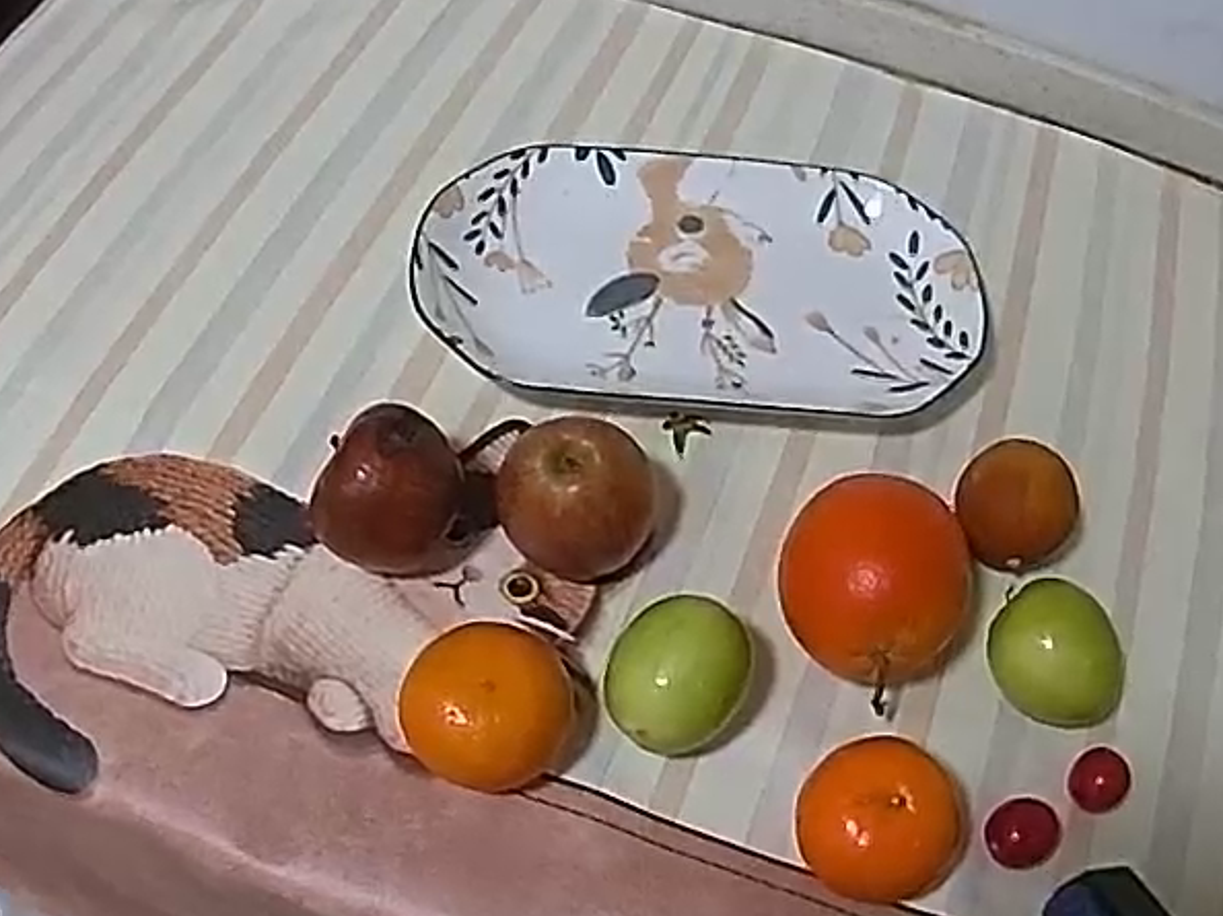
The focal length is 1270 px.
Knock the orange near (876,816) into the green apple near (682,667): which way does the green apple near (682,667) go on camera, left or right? left
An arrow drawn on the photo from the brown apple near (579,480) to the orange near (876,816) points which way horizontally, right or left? right
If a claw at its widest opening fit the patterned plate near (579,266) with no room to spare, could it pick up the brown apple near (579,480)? yes
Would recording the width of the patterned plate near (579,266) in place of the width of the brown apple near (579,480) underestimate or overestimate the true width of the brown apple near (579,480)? overestimate
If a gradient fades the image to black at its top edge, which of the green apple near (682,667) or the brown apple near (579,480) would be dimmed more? the brown apple
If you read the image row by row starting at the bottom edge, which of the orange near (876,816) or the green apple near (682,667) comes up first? the orange
